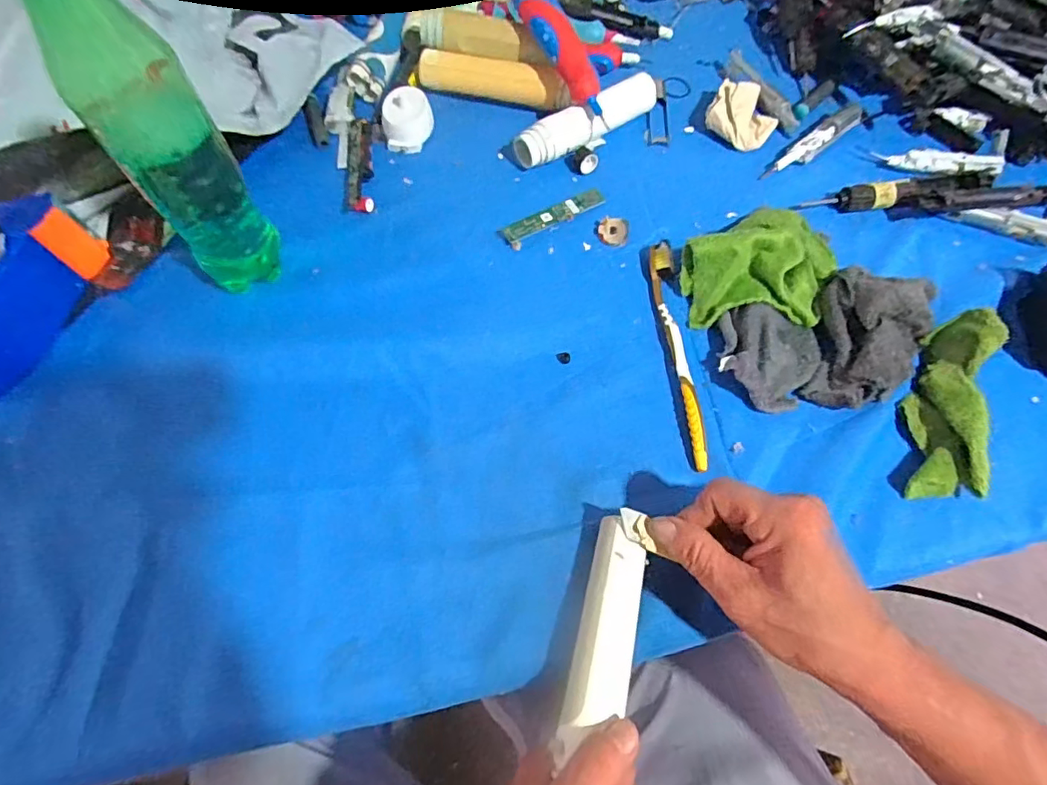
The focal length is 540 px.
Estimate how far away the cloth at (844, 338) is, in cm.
38.8
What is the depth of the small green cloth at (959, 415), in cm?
36.4
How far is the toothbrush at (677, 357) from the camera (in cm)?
39.9
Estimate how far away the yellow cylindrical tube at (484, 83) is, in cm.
50.9
